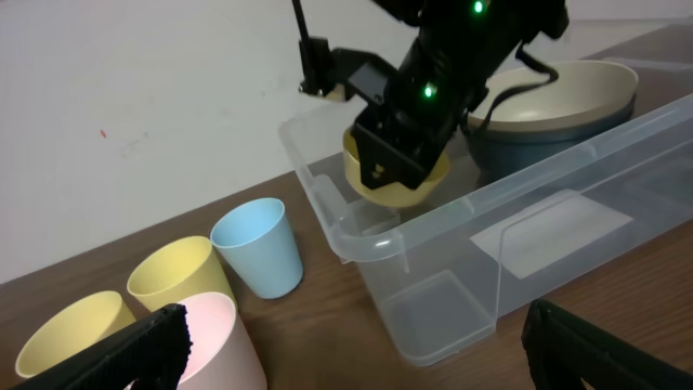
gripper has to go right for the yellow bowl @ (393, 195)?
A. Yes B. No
A. Yes

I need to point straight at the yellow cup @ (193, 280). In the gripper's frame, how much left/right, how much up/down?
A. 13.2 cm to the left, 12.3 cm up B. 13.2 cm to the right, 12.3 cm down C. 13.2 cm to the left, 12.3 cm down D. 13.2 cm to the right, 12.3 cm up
C. 13.2 cm to the left, 12.3 cm down

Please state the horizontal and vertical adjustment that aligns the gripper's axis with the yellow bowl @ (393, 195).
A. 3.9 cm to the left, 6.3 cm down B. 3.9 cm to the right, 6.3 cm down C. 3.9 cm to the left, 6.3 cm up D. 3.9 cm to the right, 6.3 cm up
B. 3.9 cm to the right, 6.3 cm down

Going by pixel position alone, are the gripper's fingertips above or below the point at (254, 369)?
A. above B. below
A. above

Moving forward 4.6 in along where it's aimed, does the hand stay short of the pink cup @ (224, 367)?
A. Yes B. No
B. No

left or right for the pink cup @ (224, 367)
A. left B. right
A. left

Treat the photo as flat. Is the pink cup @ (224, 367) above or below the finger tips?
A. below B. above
A. below

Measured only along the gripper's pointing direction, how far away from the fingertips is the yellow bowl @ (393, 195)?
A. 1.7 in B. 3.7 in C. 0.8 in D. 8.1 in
D. 8.1 in

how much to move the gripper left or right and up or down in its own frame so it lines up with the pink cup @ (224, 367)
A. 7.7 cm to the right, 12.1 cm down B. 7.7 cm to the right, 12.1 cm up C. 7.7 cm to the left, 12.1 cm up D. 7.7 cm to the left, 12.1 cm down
D. 7.7 cm to the left, 12.1 cm down

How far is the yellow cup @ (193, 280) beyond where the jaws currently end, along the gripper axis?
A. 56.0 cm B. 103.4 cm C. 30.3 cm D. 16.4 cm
D. 16.4 cm

